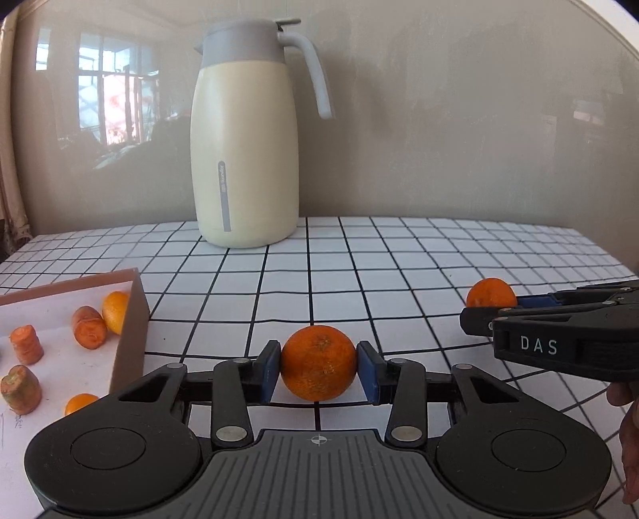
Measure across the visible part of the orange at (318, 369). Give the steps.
Actual size ≈ 3.6 cm
Edge pixels: (318, 325), (318, 401)
Size in the image = 401 - 325 = 76 px
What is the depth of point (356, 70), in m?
0.364
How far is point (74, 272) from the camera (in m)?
0.291
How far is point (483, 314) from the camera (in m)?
0.169
